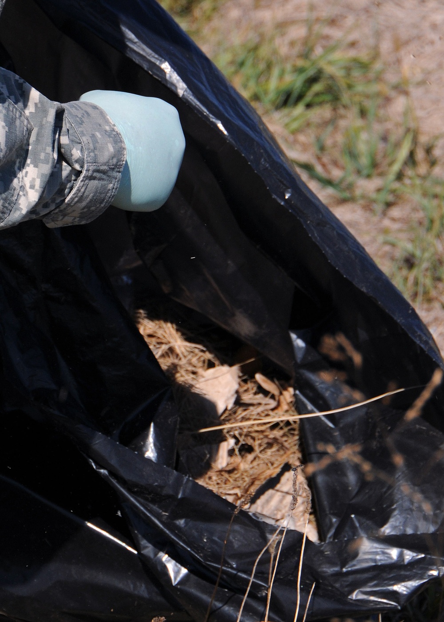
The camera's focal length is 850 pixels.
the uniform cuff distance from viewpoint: 69.4 cm
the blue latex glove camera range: 75.2 cm
